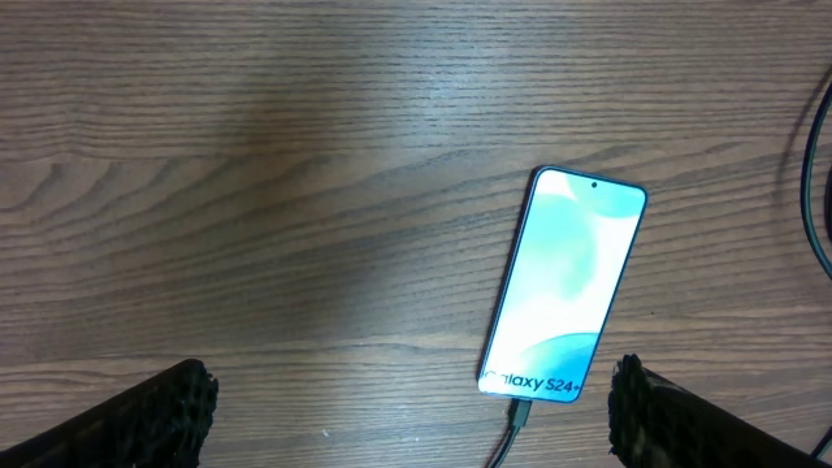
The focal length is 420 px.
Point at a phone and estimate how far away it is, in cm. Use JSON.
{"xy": [581, 207], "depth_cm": 26.1}
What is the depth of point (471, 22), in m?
0.235
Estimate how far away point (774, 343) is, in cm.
31.5
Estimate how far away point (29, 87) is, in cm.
22.3
